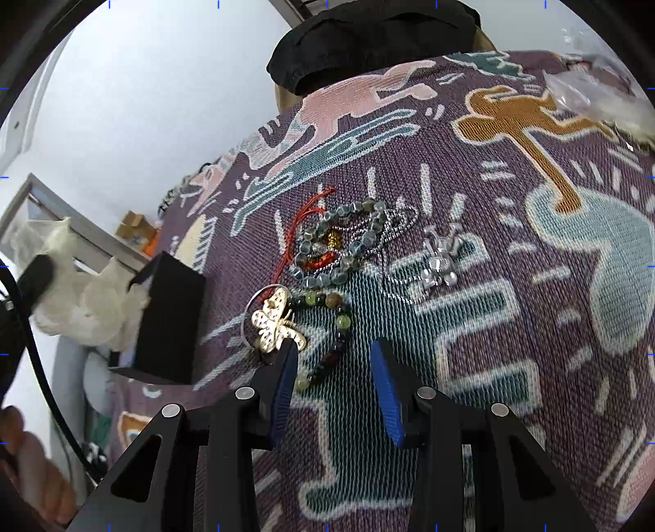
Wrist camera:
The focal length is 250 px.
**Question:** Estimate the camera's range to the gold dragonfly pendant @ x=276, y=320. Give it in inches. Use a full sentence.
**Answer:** The depth of the gold dragonfly pendant @ x=276, y=320 is 6.3 in.

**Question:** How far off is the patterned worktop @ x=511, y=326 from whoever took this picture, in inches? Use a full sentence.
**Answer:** From the lens, the patterned worktop @ x=511, y=326 is about 3.8 in away.

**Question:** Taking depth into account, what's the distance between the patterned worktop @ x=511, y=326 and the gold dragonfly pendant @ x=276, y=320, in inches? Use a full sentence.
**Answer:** distance from the patterned worktop @ x=511, y=326 to the gold dragonfly pendant @ x=276, y=320 is roughly 5.4 in

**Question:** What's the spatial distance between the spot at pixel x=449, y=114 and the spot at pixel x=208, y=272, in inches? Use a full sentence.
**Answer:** The estimated distance from the spot at pixel x=208, y=272 to the spot at pixel x=449, y=114 is 11.7 in.

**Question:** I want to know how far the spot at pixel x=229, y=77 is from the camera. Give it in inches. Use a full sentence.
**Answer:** The camera sees the spot at pixel x=229, y=77 at a depth of 41.7 in.

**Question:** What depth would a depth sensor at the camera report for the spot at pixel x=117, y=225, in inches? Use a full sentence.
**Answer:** Looking through the camera, the spot at pixel x=117, y=225 is about 73.7 in away.

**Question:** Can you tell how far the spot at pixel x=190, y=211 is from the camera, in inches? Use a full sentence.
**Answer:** The depth of the spot at pixel x=190, y=211 is 15.3 in.

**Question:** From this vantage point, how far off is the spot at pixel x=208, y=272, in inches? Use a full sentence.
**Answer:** The distance from the camera to the spot at pixel x=208, y=272 comes out to 9.9 in.

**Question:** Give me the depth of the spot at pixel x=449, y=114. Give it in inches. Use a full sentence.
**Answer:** The spot at pixel x=449, y=114 has a depth from the camera of 7.2 in.

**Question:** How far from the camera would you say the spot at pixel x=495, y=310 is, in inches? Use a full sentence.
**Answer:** In camera coordinates, the spot at pixel x=495, y=310 has a depth of 4.1 in.

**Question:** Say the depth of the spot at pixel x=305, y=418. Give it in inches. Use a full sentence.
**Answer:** Seen from the camera, the spot at pixel x=305, y=418 lies at a depth of 5.0 in.

